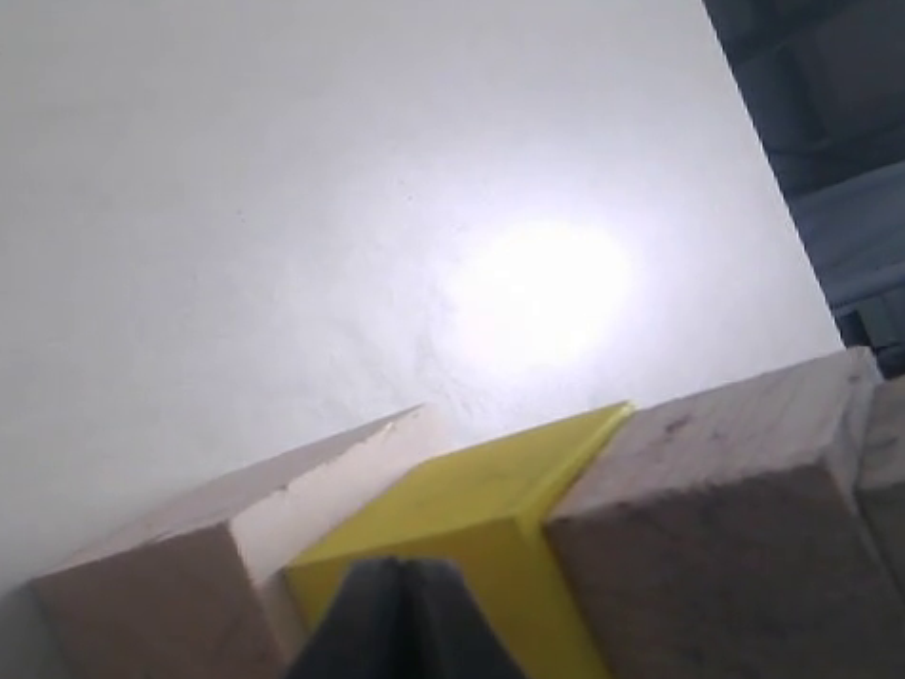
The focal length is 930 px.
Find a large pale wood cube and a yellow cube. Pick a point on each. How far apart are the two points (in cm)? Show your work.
Large pale wood cube: at (742, 607), depth ≈ 14.9 cm
Yellow cube: at (472, 506), depth ≈ 17.7 cm
Offset in the image plane ≈ 4.2 cm
Depth offset = 17.7 − 14.9 = 2.8 cm
Straight-line distance = √(offset in the image plane² + depth offset²) = √(4.2² + 2.8²) = 5.0 cm
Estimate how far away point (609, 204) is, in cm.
57.2
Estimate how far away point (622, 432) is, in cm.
19.0
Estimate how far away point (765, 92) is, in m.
2.810
